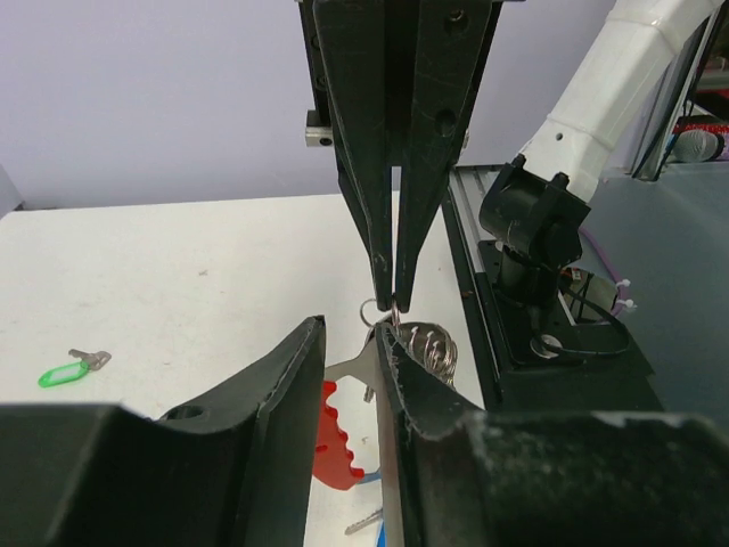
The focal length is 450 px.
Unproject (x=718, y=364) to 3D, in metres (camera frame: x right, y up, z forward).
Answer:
(0.336, -0.081, 0.418)

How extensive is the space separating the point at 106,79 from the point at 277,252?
36.7 centimetres

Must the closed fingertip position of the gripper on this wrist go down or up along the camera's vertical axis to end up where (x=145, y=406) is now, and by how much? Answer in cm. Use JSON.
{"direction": "down", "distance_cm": 10.4}

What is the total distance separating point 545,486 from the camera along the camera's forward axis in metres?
0.03

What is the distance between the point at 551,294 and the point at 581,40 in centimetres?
38.3

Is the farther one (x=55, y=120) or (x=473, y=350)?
(x=55, y=120)

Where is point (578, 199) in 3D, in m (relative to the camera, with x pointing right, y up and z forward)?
(0.190, 0.069, 0.391)

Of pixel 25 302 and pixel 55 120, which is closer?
pixel 25 302

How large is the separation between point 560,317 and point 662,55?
0.25 m

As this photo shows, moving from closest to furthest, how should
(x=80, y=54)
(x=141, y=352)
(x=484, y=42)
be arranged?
(x=484, y=42)
(x=141, y=352)
(x=80, y=54)

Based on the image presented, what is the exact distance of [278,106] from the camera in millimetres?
664

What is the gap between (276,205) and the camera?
685 mm

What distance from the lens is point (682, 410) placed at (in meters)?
0.38

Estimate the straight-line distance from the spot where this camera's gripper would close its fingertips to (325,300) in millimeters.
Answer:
371

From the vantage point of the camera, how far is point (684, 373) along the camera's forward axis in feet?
1.35

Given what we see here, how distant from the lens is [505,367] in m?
0.43

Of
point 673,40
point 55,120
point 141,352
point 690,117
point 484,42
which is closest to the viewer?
point 484,42

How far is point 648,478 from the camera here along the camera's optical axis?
0.03 meters

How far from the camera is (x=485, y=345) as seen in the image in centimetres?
45.7

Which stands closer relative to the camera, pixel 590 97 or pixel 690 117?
pixel 590 97

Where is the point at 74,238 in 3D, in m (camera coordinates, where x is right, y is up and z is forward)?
(-0.424, 0.059, 0.654)

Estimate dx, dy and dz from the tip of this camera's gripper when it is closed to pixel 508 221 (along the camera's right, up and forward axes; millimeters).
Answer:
(139, 69, 260)

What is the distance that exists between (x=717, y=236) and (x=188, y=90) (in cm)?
74.5

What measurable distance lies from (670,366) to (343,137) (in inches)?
16.35

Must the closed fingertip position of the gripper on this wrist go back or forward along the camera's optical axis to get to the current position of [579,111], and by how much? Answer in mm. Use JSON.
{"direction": "forward", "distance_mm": 227}

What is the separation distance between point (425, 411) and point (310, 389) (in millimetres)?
46

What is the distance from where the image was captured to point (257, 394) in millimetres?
84
